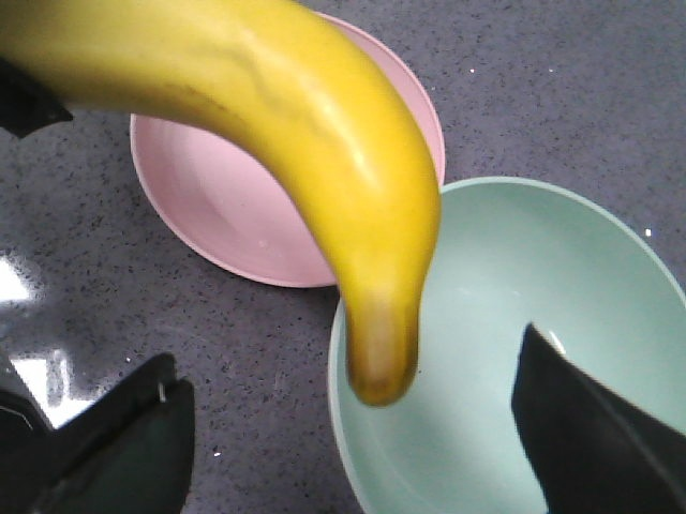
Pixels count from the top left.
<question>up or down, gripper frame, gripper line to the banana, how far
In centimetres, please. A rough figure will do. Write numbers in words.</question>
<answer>up by six centimetres</answer>
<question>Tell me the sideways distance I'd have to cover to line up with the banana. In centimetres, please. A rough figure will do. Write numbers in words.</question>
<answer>left by two centimetres</answer>
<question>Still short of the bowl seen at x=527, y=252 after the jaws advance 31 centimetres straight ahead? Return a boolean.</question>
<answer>false</answer>
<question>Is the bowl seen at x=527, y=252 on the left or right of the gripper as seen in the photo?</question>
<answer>right</answer>
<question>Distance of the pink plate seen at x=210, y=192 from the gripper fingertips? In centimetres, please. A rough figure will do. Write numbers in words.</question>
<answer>twenty-four centimetres</answer>
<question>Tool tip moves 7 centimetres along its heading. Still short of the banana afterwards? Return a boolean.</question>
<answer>false</answer>
